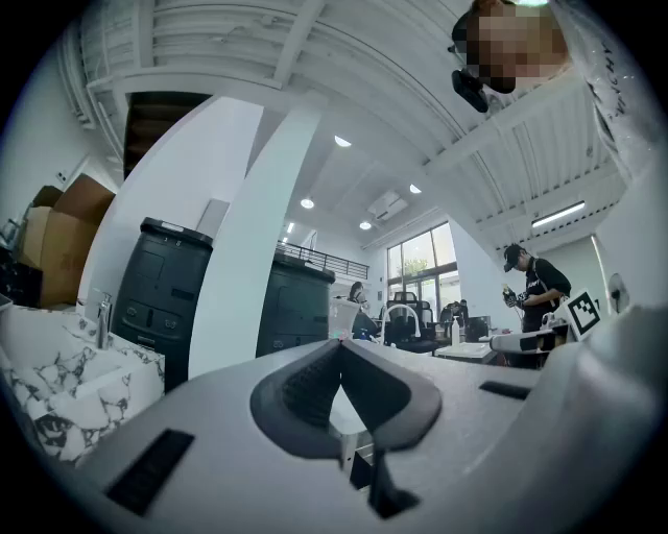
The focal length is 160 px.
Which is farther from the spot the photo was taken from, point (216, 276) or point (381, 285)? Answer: Point (381, 285) is further away.
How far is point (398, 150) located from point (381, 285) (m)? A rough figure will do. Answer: ~5.9 m
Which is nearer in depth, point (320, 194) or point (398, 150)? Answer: Point (398, 150), it seems.
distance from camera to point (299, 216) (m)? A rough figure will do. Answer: About 6.1 m from the camera.
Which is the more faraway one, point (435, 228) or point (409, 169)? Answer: Point (435, 228) is further.
